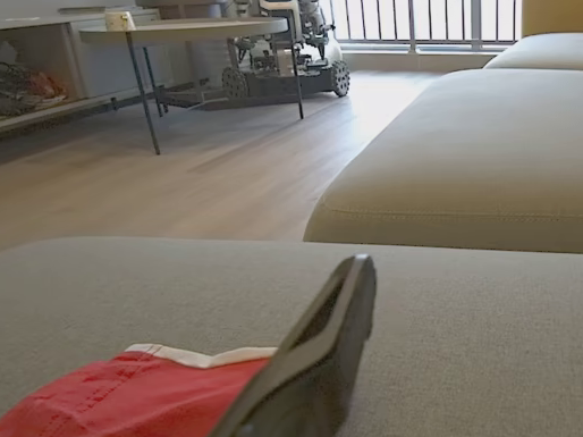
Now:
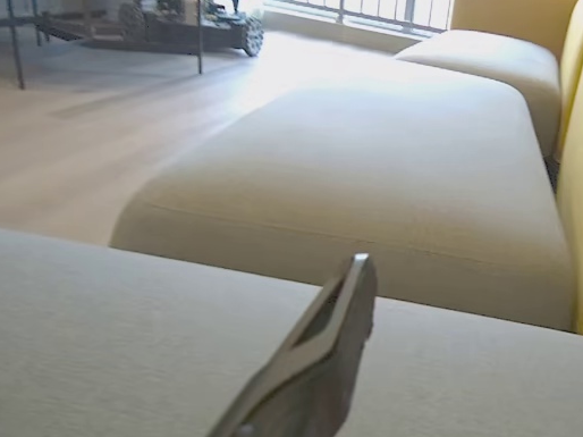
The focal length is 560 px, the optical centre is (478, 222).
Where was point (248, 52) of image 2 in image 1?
[339, 93]
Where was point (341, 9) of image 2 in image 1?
[412, 39]
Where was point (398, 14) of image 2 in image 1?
[466, 34]
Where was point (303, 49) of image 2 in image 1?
[384, 83]
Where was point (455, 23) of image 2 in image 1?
[525, 30]
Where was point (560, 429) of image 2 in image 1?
out of view
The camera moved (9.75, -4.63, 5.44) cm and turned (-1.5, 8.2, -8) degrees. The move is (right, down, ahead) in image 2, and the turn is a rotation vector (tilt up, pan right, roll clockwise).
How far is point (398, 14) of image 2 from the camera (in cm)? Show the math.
In image 1: (466, 34)
Lens distortion: small
Corrected for the turn = (466, 34) rotated by (1.5, -8.2, 8) degrees = (413, 10)
Disparity in x = 413 - 398 = 15 px
Pixels from centre = 413 - 478 = -65 px
Depth = (focal length * move right - pixels from centre * move ahead) / disparity = (560 * 9.75 - (-65) * 5.44) / 15 = (5460 - (-353.6)) / 15 = 5813.6 / 15 = 387.6 cm
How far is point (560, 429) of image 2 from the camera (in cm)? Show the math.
In image 1: out of view, so can't triangulate
Estimated depth ~ 36.5 cm
